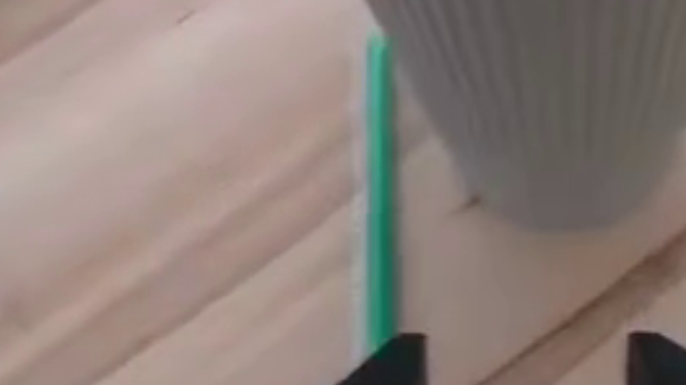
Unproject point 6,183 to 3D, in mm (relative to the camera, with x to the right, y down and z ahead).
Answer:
(-89, -2, 239)

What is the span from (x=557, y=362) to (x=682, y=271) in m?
0.04

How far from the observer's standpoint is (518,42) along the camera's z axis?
12.2cm

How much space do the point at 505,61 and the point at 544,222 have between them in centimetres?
6.8

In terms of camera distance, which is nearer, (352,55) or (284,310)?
(284,310)

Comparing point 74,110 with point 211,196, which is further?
point 74,110

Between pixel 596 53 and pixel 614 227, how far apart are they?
2.91 inches

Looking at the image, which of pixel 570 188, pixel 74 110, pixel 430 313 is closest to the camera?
pixel 570 188

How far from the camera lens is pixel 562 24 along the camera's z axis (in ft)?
0.38

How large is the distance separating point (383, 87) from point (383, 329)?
0.223 feet

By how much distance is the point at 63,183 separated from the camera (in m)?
0.23

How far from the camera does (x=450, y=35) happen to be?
12.7 cm

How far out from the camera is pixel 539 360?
0.18m

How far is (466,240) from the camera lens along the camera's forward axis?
0.641 ft

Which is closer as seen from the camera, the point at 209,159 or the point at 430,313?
the point at 430,313

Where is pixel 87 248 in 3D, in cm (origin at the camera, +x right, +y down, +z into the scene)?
(-6.4, 1.4, 22.2)

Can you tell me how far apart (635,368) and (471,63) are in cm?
5.6

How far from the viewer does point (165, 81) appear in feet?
0.80

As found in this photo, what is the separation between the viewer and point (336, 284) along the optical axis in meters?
0.20

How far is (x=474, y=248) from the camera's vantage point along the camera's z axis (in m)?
0.19

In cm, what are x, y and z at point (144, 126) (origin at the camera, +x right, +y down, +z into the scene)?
(-5.2, -1.8, 23.7)

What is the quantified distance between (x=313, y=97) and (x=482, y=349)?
8.4 cm

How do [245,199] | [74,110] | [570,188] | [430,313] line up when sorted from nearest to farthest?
[570,188], [430,313], [245,199], [74,110]
